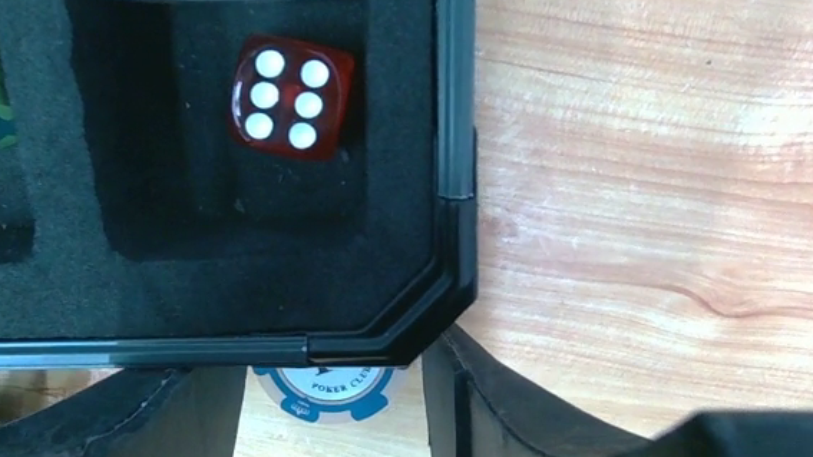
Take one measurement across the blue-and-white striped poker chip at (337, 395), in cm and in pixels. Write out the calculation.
Actual size ≈ 3.0 cm
Opposite edges: (268, 395), (390, 395)
Size in pixels = 390 − 268 = 122 px
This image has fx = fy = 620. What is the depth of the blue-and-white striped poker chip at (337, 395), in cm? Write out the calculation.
Depth = focal length × actual size / size in pixels = 620 × 3.0 / 122 = 15.2 cm
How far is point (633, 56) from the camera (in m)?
0.134
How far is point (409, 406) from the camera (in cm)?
15.8
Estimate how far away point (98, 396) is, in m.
0.091
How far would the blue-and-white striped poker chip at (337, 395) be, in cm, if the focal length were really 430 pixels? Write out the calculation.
Depth = focal length × actual size / size in pixels = 430 × 3.0 / 122 = 10.6 cm
